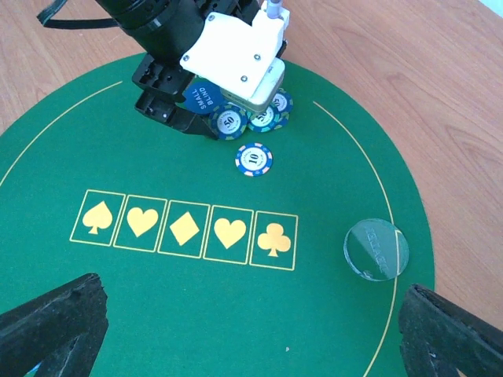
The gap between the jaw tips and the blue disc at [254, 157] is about ten inches.
